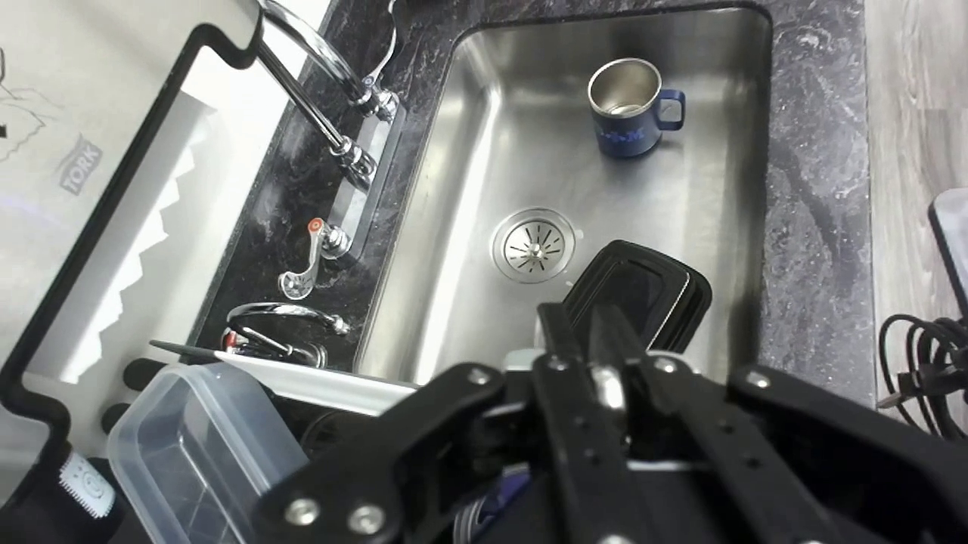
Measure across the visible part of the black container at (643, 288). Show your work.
True span ~ 15.3 cm
Edges: (579, 277), (692, 336)
Span in the image = sqrt((692 - 579)**2 + (336 - 277)**2) = 127 px
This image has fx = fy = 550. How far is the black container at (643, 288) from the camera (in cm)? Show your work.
Depth = focal length * true span / span in the image = 550 * 15.3 / 127 = 66.3 cm
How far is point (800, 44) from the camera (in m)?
0.61
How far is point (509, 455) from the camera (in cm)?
12.4
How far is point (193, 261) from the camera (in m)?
0.57
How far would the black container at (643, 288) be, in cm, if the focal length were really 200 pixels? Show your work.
Depth = focal length * true span / span in the image = 200 * 15.3 / 127 = 24.1 cm
